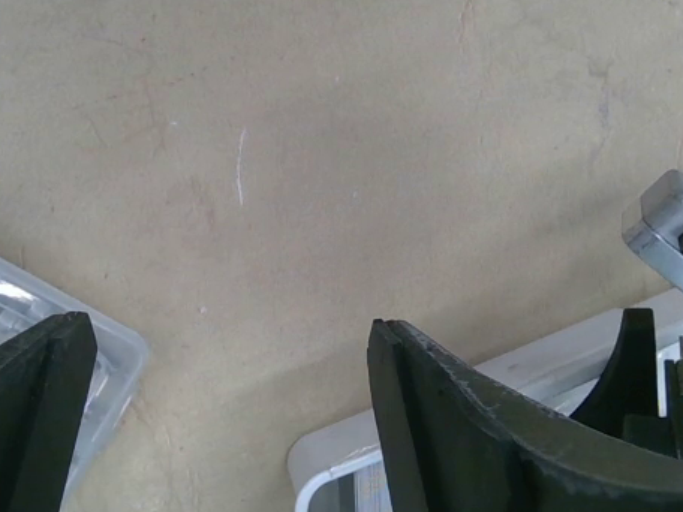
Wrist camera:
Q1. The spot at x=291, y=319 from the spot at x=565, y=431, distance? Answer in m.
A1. The estimated distance from the spot at x=565, y=431 to the spot at x=291, y=319 is 0.232 m.

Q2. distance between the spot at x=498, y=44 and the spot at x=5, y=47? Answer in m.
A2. The 3D distance between the spot at x=498, y=44 and the spot at x=5, y=47 comes to 0.244 m.

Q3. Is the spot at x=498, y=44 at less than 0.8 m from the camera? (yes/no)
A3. yes

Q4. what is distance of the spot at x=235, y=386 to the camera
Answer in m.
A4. In this image, the depth of the spot at x=235, y=386 is roughly 0.305 m.

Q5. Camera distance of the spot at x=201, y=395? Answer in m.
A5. Measured from the camera, the spot at x=201, y=395 is 0.300 m away.

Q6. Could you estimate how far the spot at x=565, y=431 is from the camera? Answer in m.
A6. Relative to the camera, the spot at x=565, y=431 sits at a depth of 0.087 m.

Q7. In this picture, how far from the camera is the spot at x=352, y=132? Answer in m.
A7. From the look of it, the spot at x=352, y=132 is 0.319 m from the camera.

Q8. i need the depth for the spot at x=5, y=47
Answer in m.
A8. Along the camera's viewing axis, the spot at x=5, y=47 is 0.267 m out.

